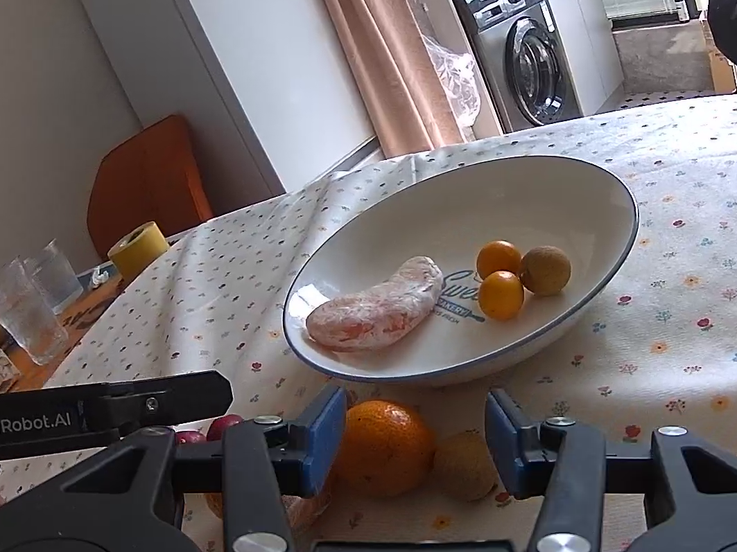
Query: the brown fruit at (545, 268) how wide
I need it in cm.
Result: 2.5 centimetres
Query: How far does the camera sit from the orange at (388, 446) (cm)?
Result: 18.9 centimetres
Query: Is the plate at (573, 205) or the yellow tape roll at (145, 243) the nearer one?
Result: the plate
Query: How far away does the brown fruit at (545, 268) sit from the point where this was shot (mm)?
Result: 255 millimetres
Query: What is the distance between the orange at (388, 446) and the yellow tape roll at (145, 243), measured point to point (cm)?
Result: 53.8 centimetres
